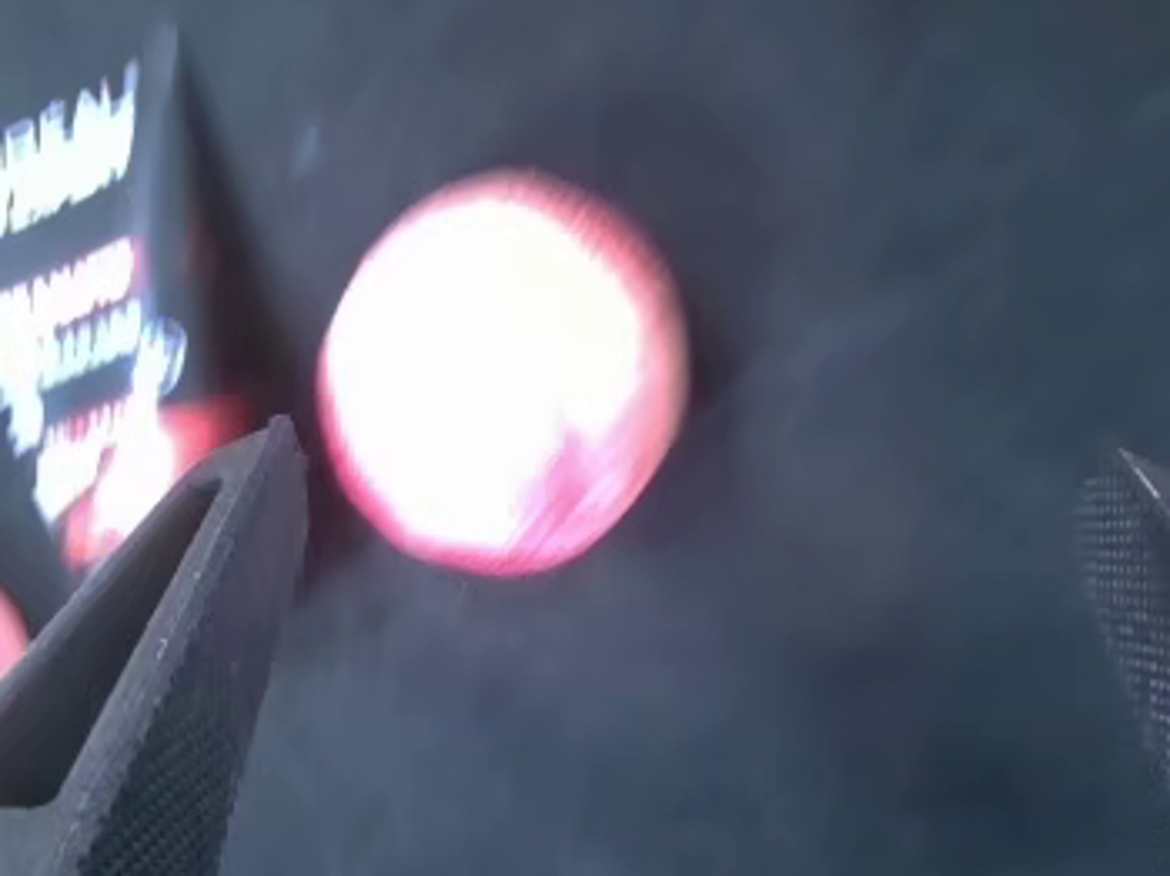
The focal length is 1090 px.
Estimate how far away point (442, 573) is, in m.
0.269
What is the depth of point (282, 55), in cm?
22.6
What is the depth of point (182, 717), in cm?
9.2
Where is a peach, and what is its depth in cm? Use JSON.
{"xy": [506, 372], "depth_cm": 18.4}
